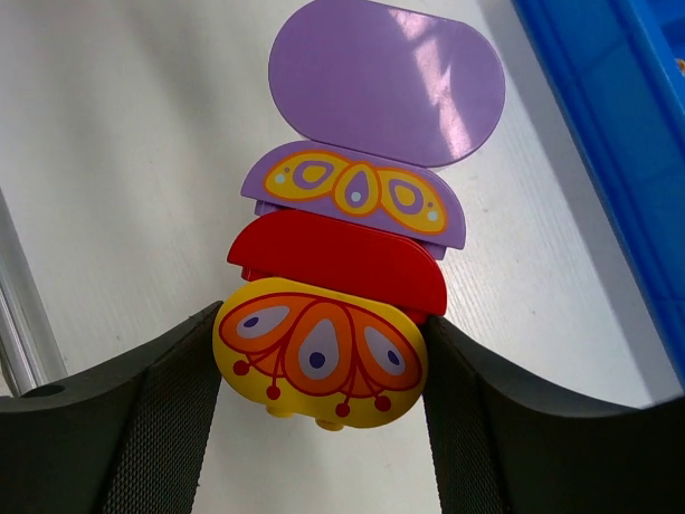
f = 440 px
Question: What's the distance from my viewpoint to pixel (488, 20), in metres? Tell me briefly.
Answer: 0.315 metres or so.

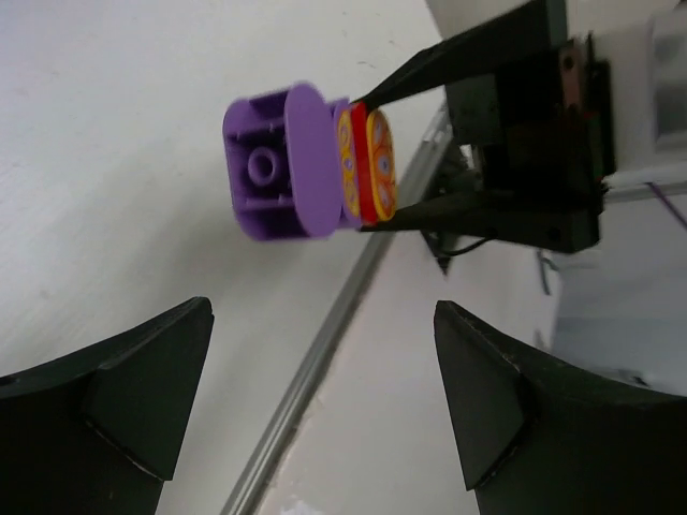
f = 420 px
Question: What's the distance from my viewpoint to pixel (654, 343), in metres? Tell me briefly.
Answer: 1.907 metres or so.

